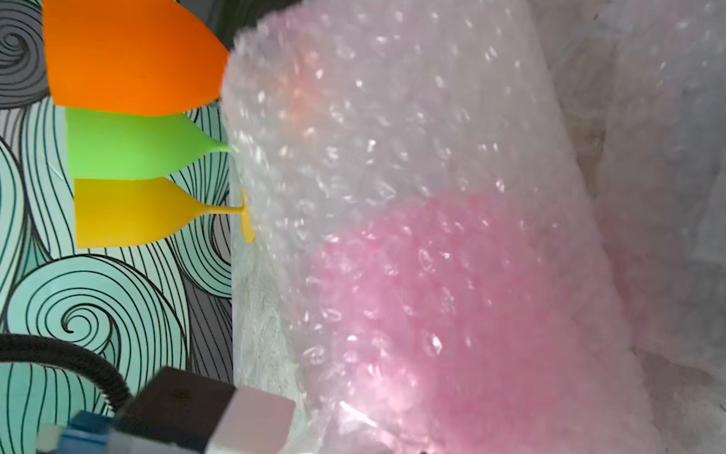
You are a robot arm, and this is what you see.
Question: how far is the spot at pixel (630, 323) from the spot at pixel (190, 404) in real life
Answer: 14.1 cm.

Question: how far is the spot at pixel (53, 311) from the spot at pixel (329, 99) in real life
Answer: 61.8 cm.

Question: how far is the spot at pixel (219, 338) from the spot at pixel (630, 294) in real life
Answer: 64.8 cm.

